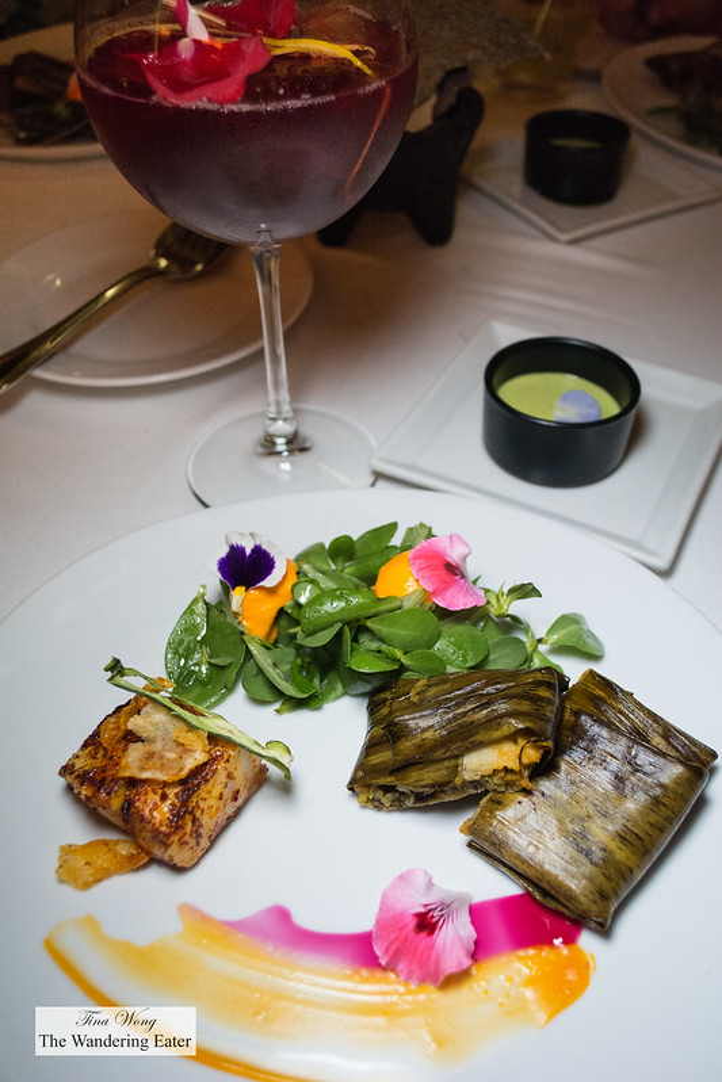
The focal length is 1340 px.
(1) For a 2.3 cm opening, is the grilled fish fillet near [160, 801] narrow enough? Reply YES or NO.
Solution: NO
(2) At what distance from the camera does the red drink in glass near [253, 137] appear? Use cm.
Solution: approximately 46.2 cm
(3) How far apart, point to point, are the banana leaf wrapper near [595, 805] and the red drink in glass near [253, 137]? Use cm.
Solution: approximately 25.2 cm
